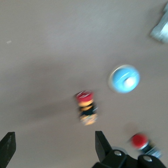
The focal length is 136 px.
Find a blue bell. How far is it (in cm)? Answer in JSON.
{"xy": [124, 79], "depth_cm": 29.7}
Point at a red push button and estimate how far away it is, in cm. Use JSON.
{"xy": [142, 141], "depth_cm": 34.4}
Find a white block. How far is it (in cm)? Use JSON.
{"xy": [163, 29], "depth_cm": 27.1}
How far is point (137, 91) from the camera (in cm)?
33.9
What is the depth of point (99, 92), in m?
0.341
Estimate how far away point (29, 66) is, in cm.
32.3
